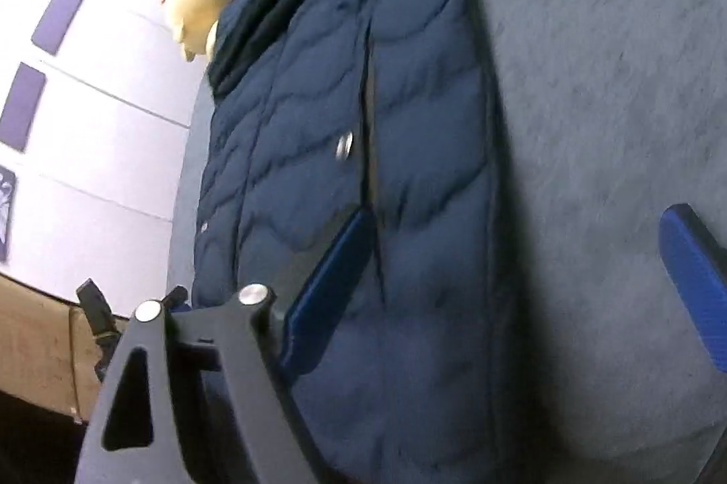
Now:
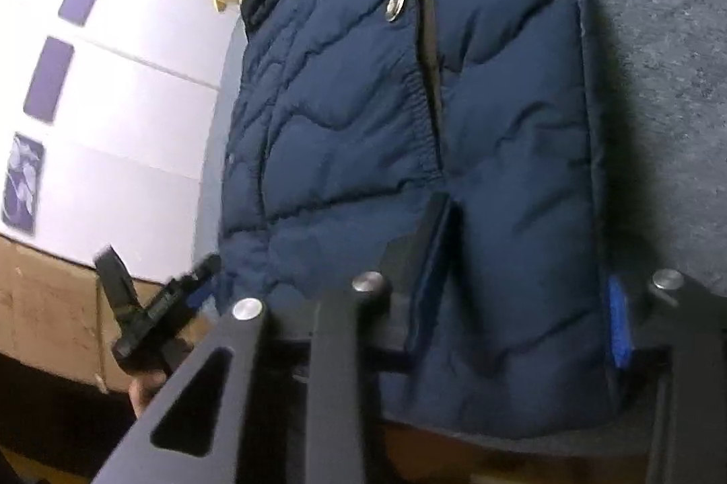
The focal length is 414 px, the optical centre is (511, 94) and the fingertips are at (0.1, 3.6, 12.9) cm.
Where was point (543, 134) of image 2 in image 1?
[457, 316]
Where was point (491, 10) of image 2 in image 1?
[421, 181]
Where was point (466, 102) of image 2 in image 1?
[402, 264]
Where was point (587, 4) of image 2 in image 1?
[499, 192]
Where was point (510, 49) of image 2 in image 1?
[435, 226]
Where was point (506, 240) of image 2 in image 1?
[428, 389]
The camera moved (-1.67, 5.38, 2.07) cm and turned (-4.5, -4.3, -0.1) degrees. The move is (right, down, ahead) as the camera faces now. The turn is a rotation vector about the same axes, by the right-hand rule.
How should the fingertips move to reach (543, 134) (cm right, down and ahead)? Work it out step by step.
Same point in image 1: (457, 316)
Lens distortion: too large to triangulate
Depth ≈ 12.0 cm
Right of the camera = (x - centre x) * depth / focal length = (543 - 511) * 12.0 / 414 = 0.9 cm
Down from the camera = (y - centre y) * depth / focal length = (134 - 94) * 12.0 / 414 = 1.2 cm
Offset = (right, down, depth) - fingertips = (0.9, 1.2, 12.0) - (0.1, 3.6, 12.9) = (0.8, -2.4, -0.9) cm
Between the fingers? no
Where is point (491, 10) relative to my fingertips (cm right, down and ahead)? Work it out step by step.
Same point in image 1: (421, 181)
Lens distortion: small
Corrected for the turn = (421, 181) rotated by (4.5, 4.3, 0.1) degrees = (454, 146)
Disparity in y = 146 - 10 = 136 px
Pixels from centre = 146 - 94 = 52 px
Depth = (focal length * move down - pixels from centre * move ahead) / disparity = (414 * 5.38 - 52 * 2.07) / 136 = (2227.32 - 107.64) / 136 = 2119.68 / 136 = 15.6 cm
Right of the camera = (x - centre x) * depth / focal length = (491 - 511) * 15.6 / 414 = -0.8 cm
Down from the camera = (y - centre y) * depth / focal length = (10 - 94) * 15.6 / 414 = -3.2 cm
Offset = (right, down, depth) - fingertips = (-0.8, -3.2, 15.6) - (0.1, 3.6, 12.9) = (-0.9, -6.8, 2.7) cm
Between the fingers? no
